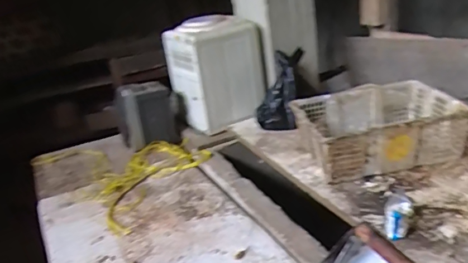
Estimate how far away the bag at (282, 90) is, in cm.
168.5
